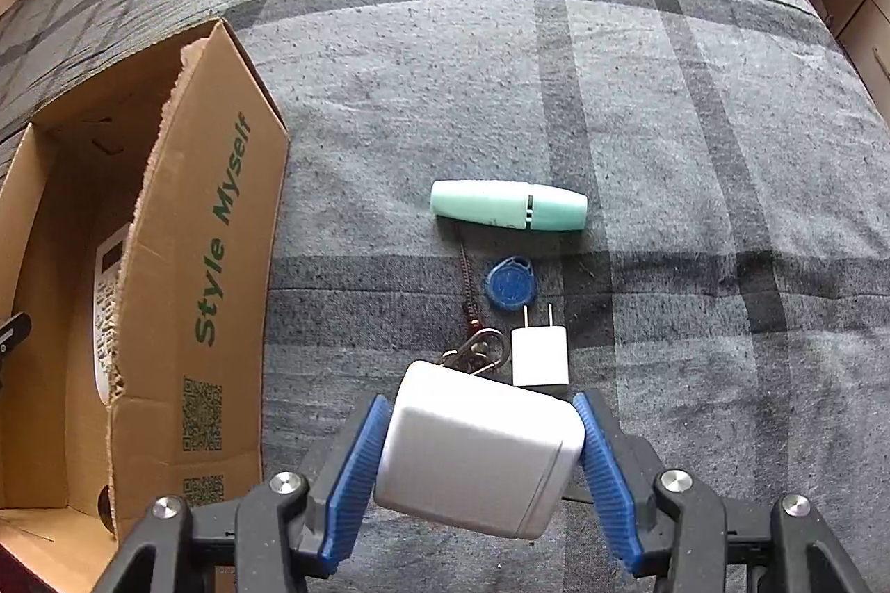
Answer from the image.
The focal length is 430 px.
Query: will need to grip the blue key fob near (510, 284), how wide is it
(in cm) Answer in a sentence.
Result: In reality, the blue key fob near (510, 284) is 2.9 centimeters wide.
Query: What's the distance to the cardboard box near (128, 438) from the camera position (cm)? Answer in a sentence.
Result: Along the camera's viewing axis, the cardboard box near (128, 438) is 10.8 centimeters out.
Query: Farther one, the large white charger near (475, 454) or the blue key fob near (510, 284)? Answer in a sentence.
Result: Measured from the camera, the farther of the large white charger near (475, 454) and the blue key fob near (510, 284) is the blue key fob.
